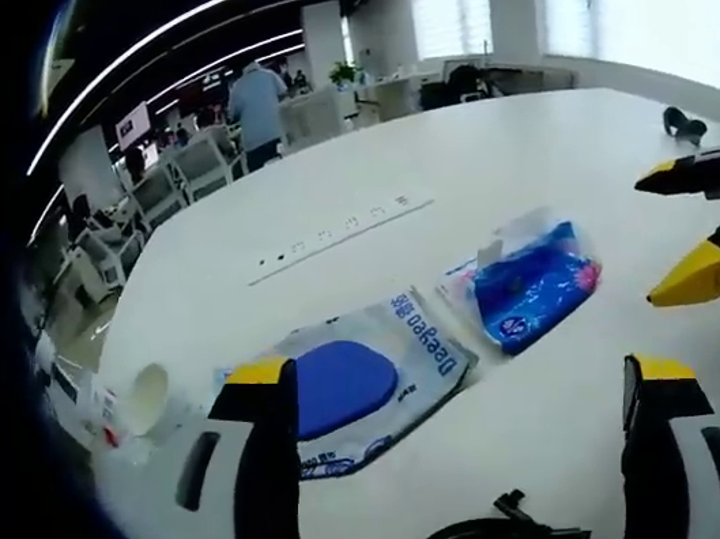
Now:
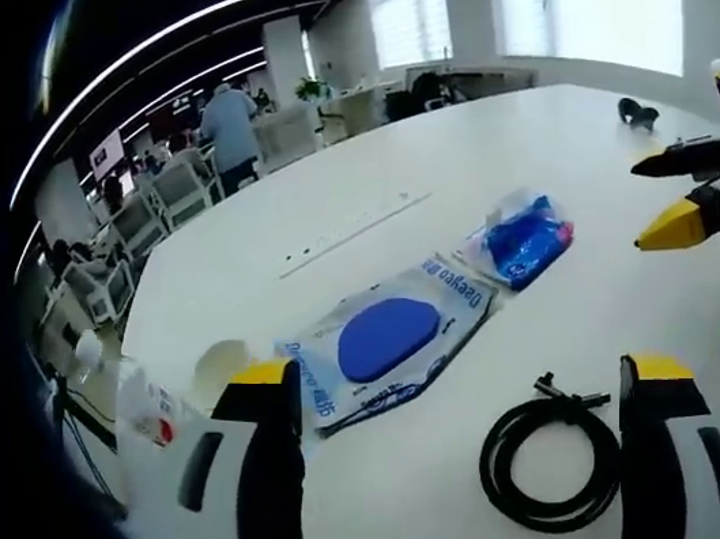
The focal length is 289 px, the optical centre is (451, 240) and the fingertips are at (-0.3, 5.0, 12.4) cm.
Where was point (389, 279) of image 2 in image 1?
[352, 313]
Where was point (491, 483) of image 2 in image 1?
out of view
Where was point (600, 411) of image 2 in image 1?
out of view
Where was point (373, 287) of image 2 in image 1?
[330, 321]
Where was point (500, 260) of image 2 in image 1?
[490, 312]
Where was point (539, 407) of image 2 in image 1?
[495, 527]
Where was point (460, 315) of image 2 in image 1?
[424, 383]
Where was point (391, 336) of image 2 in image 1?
[335, 391]
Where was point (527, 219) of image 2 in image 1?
[541, 253]
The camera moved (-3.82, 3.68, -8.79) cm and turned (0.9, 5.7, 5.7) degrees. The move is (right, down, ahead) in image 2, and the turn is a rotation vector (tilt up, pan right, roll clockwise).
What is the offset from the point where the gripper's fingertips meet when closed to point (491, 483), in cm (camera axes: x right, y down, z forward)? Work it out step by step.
Same point in image 1: out of view, so can't triangulate
Estimated depth ≈ 14.8 cm
Right of the camera ≈ 2.8 cm
Down from the camera ≈ 17.1 cm
From the fingertips = (right, down, depth) − fingertips = (2.8, 17.1, 14.8) − (-0.3, 5.0, 12.4) = (3.1, 12.1, 2.4) cm
Between the fingers? no
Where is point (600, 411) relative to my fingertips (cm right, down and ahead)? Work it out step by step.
Same point in image 1: out of view, so can't triangulate
Estimated depth ≈ 18.2 cm
Right of the camera ≈ 12.2 cm
Down from the camera ≈ 14.0 cm
From the fingertips = (right, down, depth) − fingertips = (12.2, 14.0, 18.2) − (-0.3, 5.0, 12.4) = (12.5, 9.0, 5.8) cm
Between the fingers? no
